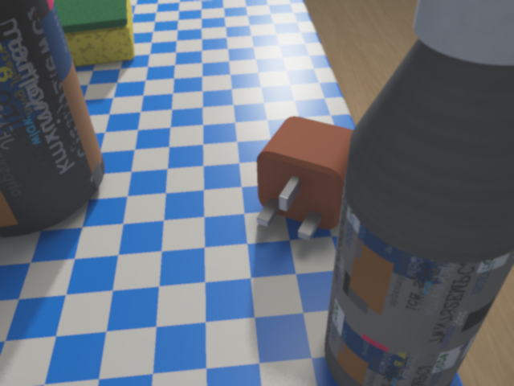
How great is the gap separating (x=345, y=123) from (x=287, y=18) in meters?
0.171

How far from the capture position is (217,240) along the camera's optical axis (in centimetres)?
24.5

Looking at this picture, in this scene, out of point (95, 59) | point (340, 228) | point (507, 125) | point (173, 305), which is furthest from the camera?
point (95, 59)

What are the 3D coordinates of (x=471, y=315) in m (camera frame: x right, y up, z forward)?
(0.061, -0.035, 0.137)

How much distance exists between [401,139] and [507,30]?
0.100 feet

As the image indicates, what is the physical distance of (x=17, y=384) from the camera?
192 millimetres

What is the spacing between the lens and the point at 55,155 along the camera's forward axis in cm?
23.0

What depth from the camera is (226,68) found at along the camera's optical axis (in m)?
0.375

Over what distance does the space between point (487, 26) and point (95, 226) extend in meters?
0.214

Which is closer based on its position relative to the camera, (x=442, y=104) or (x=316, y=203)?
(x=442, y=104)

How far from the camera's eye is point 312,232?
230 millimetres

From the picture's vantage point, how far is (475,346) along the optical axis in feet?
3.779

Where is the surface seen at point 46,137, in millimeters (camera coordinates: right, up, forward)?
(-97, 26, 222)

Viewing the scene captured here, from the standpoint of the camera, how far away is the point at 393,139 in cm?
11.2

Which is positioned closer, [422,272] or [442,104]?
[442,104]

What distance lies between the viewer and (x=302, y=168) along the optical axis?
22.5cm
